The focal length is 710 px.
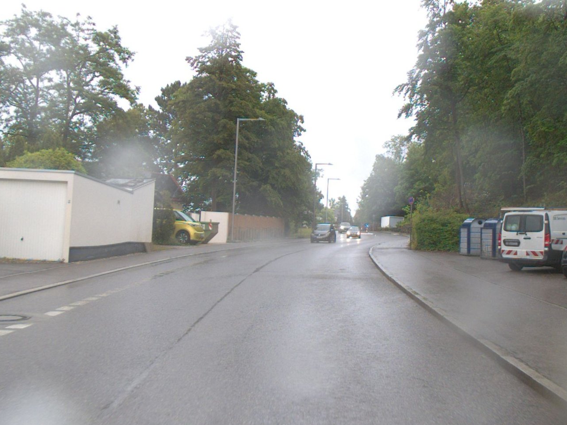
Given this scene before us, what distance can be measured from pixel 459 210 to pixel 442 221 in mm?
8581

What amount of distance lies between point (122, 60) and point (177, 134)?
23.1 metres

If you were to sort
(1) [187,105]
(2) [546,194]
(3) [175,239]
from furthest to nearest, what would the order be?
(1) [187,105], (2) [546,194], (3) [175,239]

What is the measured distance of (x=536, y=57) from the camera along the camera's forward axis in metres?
35.7

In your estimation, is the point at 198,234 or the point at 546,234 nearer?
the point at 546,234

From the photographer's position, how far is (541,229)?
21.1 meters

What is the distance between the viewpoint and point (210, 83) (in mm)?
62393

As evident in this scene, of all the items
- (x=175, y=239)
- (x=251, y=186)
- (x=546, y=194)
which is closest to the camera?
(x=175, y=239)

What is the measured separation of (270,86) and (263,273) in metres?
50.9

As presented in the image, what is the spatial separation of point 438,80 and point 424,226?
9065 mm

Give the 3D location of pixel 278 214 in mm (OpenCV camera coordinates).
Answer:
(-513, 237, 75414)

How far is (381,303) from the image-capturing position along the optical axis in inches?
524

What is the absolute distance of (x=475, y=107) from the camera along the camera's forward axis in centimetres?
5523

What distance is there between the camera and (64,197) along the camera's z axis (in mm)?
21304

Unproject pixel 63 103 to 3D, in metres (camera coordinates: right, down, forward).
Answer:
(-14.67, -6.90, 47.78)

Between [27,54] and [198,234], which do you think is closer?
[198,234]

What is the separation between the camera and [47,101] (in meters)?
51.3

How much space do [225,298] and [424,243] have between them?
26.7 meters

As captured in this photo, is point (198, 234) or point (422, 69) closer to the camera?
point (198, 234)

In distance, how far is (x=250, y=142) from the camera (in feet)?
207

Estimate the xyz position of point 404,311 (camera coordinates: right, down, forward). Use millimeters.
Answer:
(2091, 1629, 12271)

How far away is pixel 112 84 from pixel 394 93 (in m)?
18.3

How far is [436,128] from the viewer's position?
4304cm
